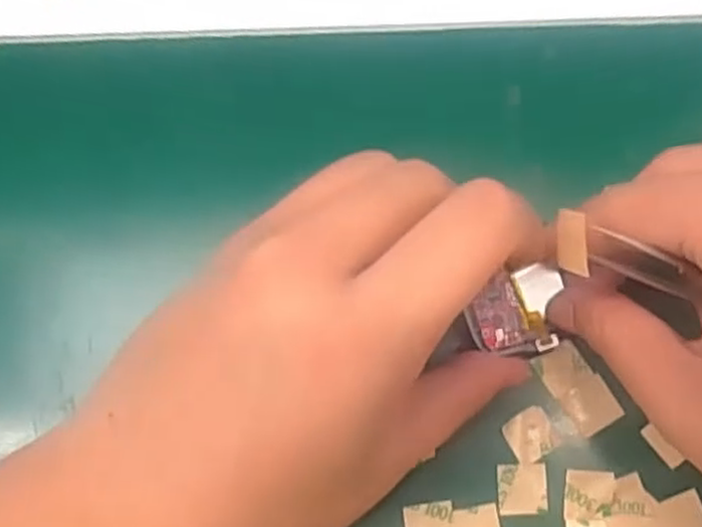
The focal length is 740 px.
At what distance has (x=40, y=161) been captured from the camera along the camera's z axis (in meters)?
0.748

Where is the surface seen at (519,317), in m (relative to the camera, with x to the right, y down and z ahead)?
(0.054, 0.017, 0.228)

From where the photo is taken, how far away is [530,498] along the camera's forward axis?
0.223 metres

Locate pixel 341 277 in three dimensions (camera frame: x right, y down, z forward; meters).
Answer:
(-0.001, 0.003, 0.166)

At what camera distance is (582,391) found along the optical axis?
0.752ft

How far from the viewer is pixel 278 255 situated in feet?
0.553

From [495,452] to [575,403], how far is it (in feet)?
0.099

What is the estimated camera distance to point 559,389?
23.0cm

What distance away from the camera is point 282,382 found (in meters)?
0.164

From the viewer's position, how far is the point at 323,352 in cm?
16.1

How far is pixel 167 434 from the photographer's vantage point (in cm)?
17.5

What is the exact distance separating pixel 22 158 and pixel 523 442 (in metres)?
0.629

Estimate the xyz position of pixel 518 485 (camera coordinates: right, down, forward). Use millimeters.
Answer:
(53, 70, 224)

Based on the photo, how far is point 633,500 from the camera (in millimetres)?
218
